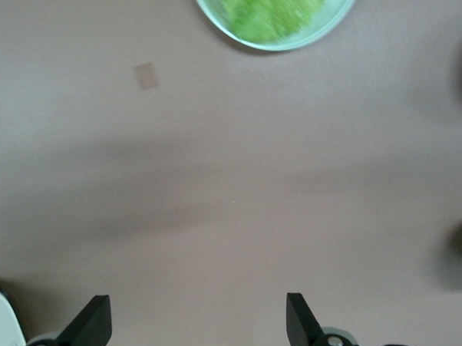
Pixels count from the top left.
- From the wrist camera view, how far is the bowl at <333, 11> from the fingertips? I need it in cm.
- About 34.5 cm from the bowl at <333, 11>.
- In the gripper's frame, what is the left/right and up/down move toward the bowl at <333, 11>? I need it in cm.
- You'd move 14.1 cm right and 24.7 cm up.
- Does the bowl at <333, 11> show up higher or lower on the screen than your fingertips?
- The bowl at <333, 11> is higher in the photo.
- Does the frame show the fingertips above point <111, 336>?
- Yes.
